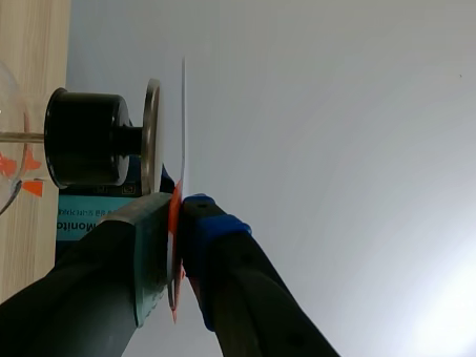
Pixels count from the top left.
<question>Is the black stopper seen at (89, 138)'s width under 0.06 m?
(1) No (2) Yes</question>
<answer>(2) Yes</answer>
